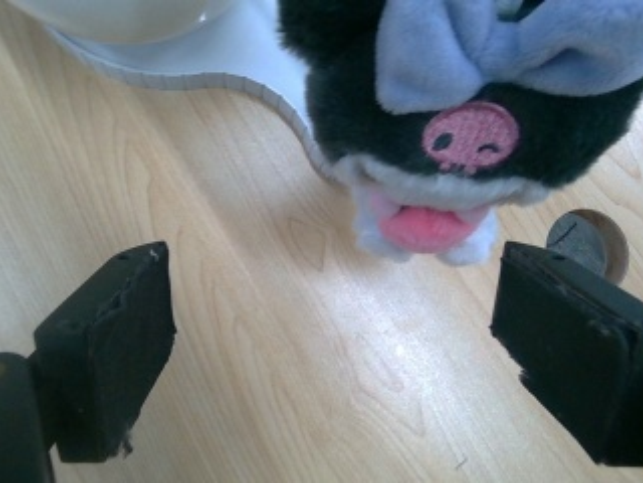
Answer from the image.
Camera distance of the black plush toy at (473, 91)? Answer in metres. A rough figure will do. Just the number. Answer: 0.09
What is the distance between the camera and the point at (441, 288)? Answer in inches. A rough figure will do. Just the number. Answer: 9
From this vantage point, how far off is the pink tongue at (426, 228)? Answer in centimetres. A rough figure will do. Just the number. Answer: 13
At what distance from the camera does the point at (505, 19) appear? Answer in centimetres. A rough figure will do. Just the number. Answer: 8
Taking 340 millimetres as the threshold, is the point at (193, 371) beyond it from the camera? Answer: Nope.
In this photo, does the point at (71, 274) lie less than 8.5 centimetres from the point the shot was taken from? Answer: Nope.
